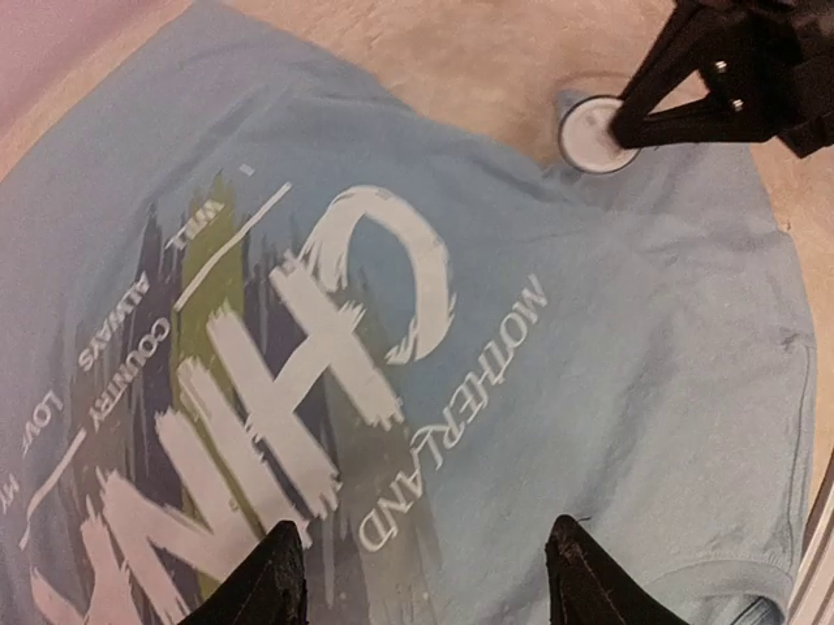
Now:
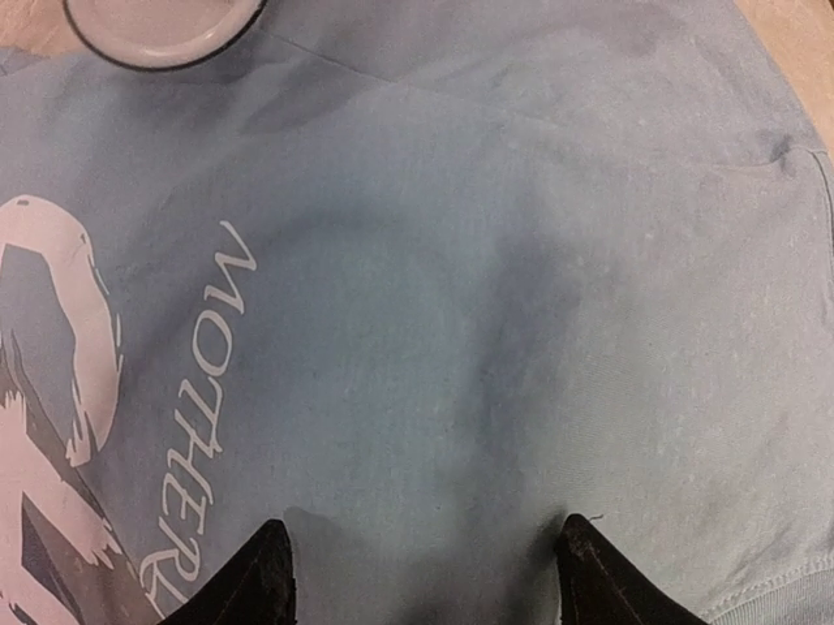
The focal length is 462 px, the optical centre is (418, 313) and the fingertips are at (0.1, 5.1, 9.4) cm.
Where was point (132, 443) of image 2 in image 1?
[442, 362]
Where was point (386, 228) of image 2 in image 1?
[607, 313]
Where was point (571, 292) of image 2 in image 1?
[672, 368]
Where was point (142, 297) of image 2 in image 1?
[475, 292]
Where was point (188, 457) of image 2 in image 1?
[479, 380]
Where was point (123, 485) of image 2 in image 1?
[425, 383]
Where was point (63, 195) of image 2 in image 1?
[428, 213]
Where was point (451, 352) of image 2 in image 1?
[617, 376]
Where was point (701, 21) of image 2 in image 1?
[774, 261]
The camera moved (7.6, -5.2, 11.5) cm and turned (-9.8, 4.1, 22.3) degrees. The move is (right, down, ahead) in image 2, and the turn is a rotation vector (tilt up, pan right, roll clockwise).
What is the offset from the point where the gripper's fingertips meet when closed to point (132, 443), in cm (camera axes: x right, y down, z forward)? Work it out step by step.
In image 1: (442, 362)
Lens distortion: too large to triangulate
Depth ≈ 10.5 cm
Right of the camera ≈ -7.7 cm
Down from the camera ≈ 3.5 cm
Offset = (right, down, depth) - fingertips = (-7.7, 3.5, 10.5) - (0.1, 5.1, 9.4) = (-7.8, -1.6, 1.1) cm
Between the fingers? no
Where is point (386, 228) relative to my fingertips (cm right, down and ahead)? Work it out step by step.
In image 1: (607, 313)
Lens distortion: too large to triangulate
Depth ≈ 11.3 cm
Right of the camera = (x - centre x) * depth / focal length = (386 - 418) * 11.3 / 462 = -0.8 cm
Down from the camera = (y - centre y) * depth / focal length = (228 - 313) * 11.3 / 462 = -2.1 cm
Offset = (right, down, depth) - fingertips = (-0.8, -2.1, 11.3) - (0.1, 5.1, 9.4) = (-0.9, -7.2, 1.9) cm
Between the fingers? no
